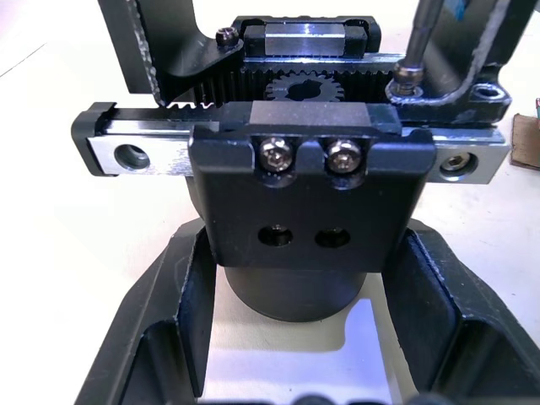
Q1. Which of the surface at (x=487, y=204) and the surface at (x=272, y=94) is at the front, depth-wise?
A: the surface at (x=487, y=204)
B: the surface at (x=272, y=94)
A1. B

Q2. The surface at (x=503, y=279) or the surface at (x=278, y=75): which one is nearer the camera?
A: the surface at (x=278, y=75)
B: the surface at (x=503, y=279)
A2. A

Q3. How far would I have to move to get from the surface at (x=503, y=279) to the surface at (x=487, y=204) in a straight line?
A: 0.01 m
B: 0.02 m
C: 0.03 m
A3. C

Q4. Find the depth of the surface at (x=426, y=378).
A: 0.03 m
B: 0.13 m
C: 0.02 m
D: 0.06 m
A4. D

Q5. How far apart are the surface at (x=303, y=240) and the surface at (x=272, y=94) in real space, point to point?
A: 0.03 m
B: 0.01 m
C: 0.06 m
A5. A

